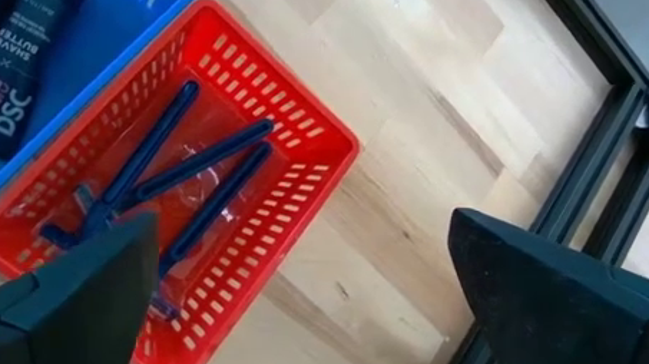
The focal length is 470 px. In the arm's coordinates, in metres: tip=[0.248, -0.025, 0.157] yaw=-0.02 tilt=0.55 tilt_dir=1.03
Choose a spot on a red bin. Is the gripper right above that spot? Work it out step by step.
Red bin: pixel (244, 245)
Spot straight below the gripper: (207, 222)
Offset right in the picture ≈ 0.018 m
Offset up in the picture ≈ -0.013 m
Picture right, in the arm's axes = (cos(yaw), sin(yaw)) = (cos(-0.02), sin(-0.02)) = (1.000, -0.020)
Picture up, in the arm's axes = (-sin(yaw), cos(yaw)) = (0.020, 1.000)
Move = offset right · picture right + offset up · picture up = 0.018 · (1.000, -0.020) + (-0.013) · (0.020, 1.000) = (0.018, -0.013) m
New position = tip + move = (0.248, -0.025) + (0.018, -0.013) = (0.266, -0.038) m
Length of the move = √(0.018² + (-0.013)²) = 0.022 m
Lined up (within 0.02 m)? 0.022 ≥ 0.02, so no
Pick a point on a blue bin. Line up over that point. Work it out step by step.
Blue bin: pixel (109, 33)
Spot straight below the gripper: (207, 222)
Offset right in the picture ≈ -0.057 m
Offset up in the picture ≈ 0.105 m
Picture right, in the arm's axes = (cos(yaw), sin(yaw)) = (cos(-0.02), sin(-0.02)) = (1.000, -0.020)
Picture up, in the arm's axes = (-sin(yaw), cos(yaw)) = (0.020, 1.000)
Move = offset right · picture right + offset up · picture up = -0.057 · (1.000, -0.020) + 0.105 · (0.020, 1.000) = (-0.055, 0.106) m
New position = tip + move = (0.248, -0.025) + (-0.055, 0.106) = (0.193, 0.081) m
Length of the move = √((-0.055)² + 0.106²) = 0.119 m
Lined up before the move (within 0.02 m)? 0.119 ≥ 0.02, so no
